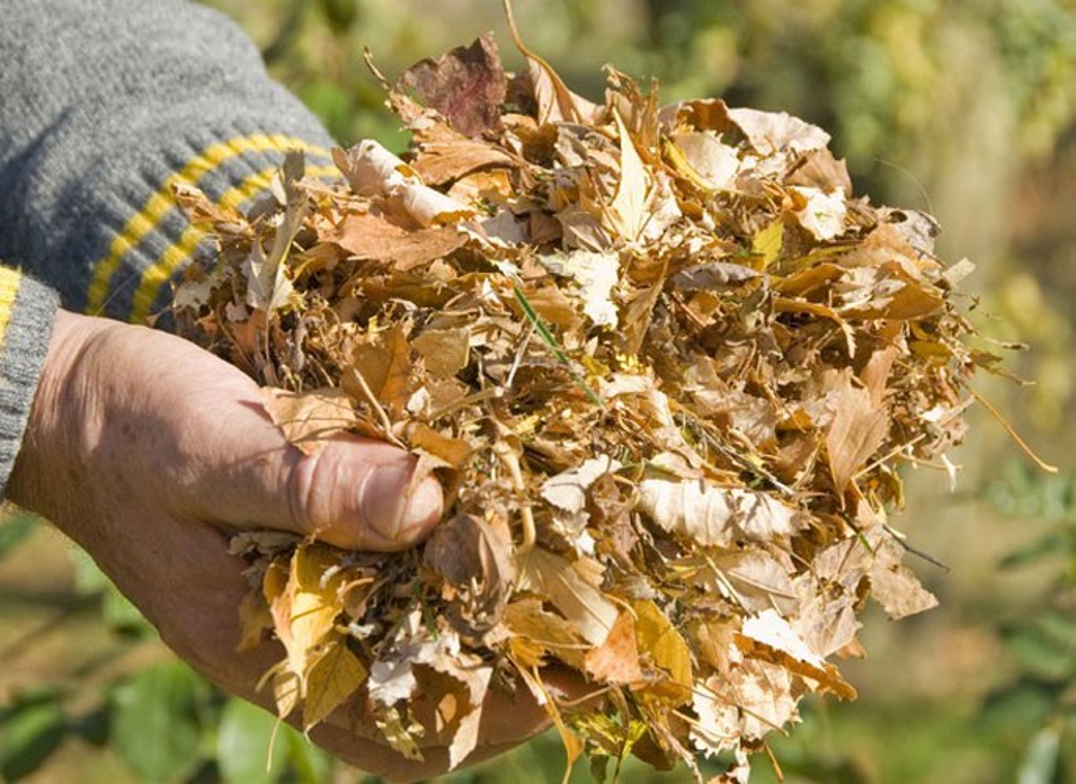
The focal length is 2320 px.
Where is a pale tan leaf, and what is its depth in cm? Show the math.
Pixel: (714, 511)
Endpoints: (639, 499), (799, 526)
Apparent span = sqrt((799 - 639)**2 + (526 - 499)**2) = 162 px
Physical span ~ 4.1 cm
Depth = focal length * physical span / apparent span = 2320 * 4.1 / 162 = 58.7 cm
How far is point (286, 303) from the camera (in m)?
0.61
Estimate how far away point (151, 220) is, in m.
0.78
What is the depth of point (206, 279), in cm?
64.9
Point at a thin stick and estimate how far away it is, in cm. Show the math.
Pixel: (1014, 433)
Endpoints: (970, 389), (1051, 472)
Apparent span = sqrt((1051 - 970)**2 + (472 - 389)**2) = 116 px
Physical span ~ 3.3 cm
Depth = focal length * physical span / apparent span = 2320 * 3.3 / 116 = 66.0 cm
